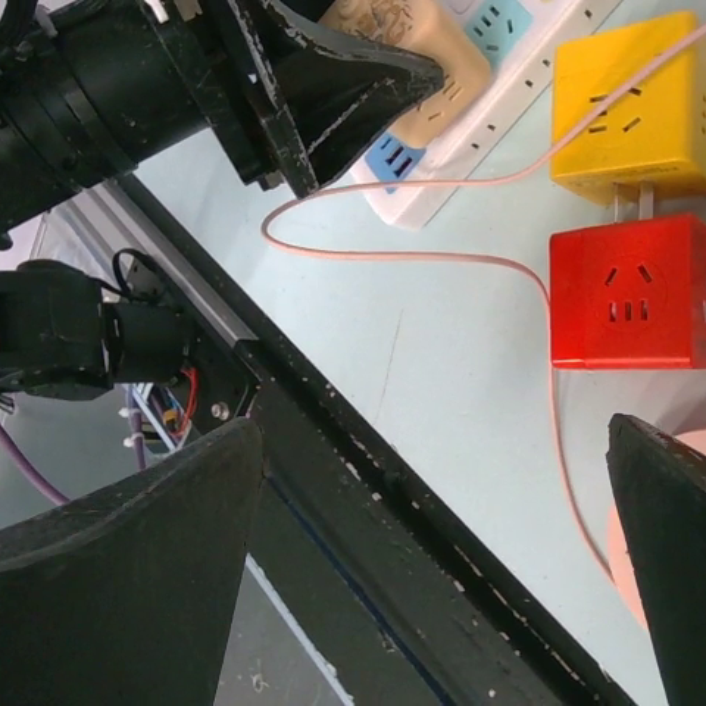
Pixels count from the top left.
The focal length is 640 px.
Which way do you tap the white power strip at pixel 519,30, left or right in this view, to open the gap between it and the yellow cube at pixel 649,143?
left
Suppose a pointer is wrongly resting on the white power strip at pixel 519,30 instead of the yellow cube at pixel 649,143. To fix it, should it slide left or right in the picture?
right
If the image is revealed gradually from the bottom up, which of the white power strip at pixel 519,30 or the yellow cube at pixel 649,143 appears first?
the yellow cube
